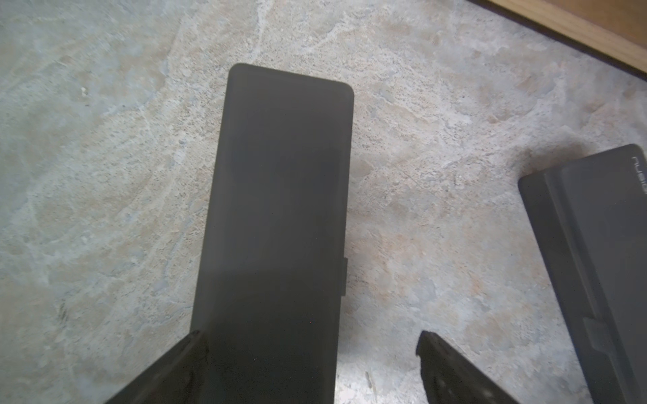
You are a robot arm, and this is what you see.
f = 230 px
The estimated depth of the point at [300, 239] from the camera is 111mm.
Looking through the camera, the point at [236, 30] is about 145mm away.
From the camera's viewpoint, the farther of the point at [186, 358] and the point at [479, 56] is the point at [479, 56].
